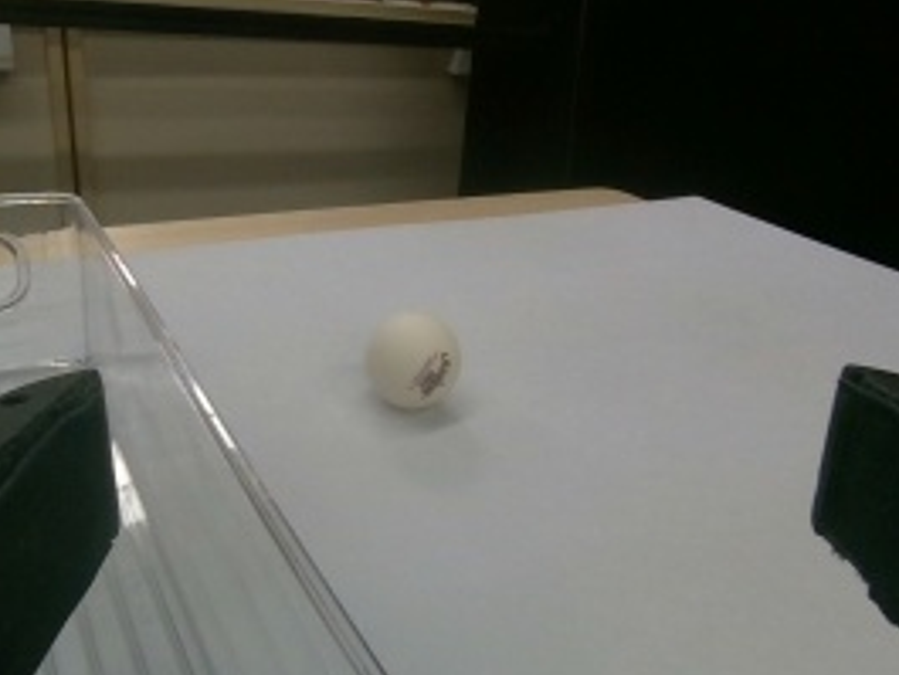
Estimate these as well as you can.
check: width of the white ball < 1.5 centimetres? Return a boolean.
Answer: False
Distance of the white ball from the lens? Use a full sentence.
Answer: From where the picture was taken, the white ball is about 29.2 centimetres away.
